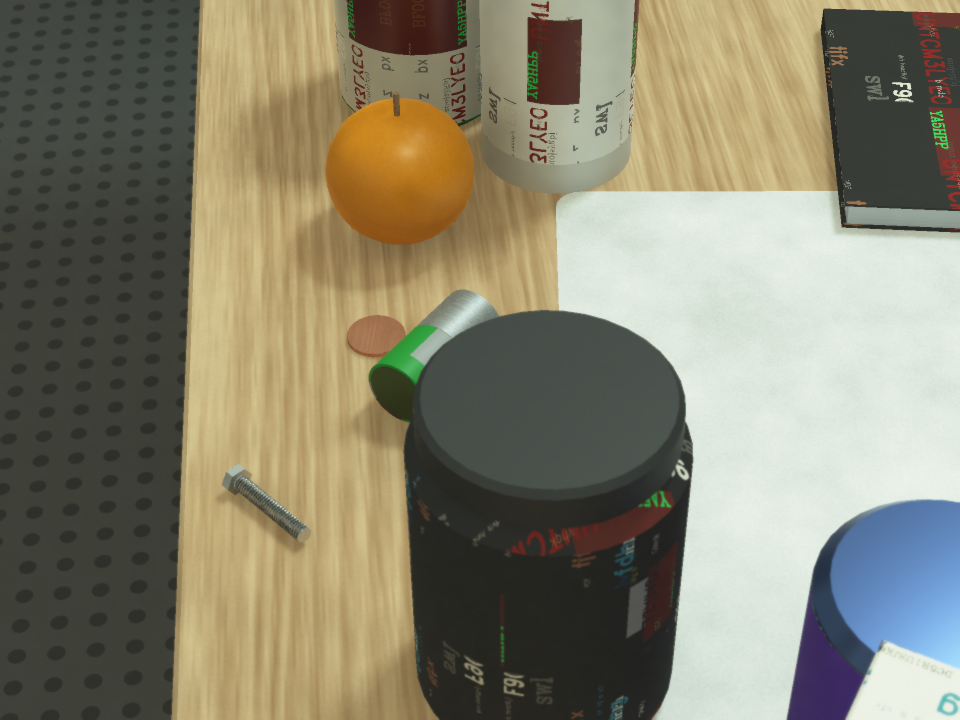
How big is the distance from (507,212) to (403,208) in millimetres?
64

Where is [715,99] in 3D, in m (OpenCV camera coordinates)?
(0.106, -0.117, 0.789)

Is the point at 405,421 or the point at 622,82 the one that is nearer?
the point at 405,421

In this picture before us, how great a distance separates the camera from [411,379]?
2.037 ft

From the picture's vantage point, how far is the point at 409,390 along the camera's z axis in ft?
2.051

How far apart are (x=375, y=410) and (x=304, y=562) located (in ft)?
0.249

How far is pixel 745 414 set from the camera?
639mm

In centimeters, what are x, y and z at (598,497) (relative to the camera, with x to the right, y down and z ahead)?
(3.0, 3.5, 45.1)

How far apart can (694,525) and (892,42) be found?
30.6 centimetres

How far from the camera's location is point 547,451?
0.459 meters

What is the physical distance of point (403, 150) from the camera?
677mm

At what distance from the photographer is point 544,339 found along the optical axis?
491 mm

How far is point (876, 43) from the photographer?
799mm

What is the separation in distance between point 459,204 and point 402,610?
0.188m

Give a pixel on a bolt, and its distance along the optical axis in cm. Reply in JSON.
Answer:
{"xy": [264, 502], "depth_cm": 60.1}

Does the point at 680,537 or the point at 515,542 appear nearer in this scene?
the point at 515,542

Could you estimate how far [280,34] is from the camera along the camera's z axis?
83.4 centimetres

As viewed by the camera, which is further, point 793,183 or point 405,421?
point 793,183
